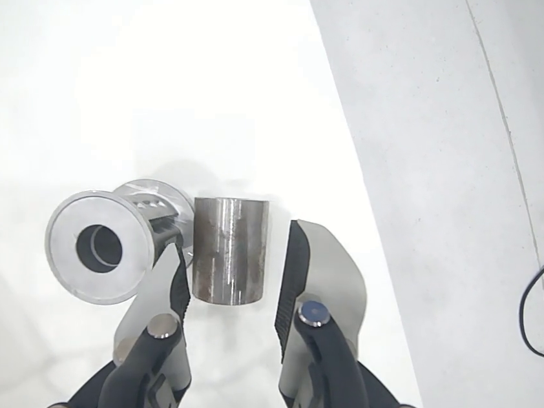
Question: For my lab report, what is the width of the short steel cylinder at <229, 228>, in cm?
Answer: About 3.4 cm.

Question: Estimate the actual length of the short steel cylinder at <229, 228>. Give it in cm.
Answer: It comes to about 5.0 cm.

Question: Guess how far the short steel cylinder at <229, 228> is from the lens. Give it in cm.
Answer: Roughly 14.1 cm.

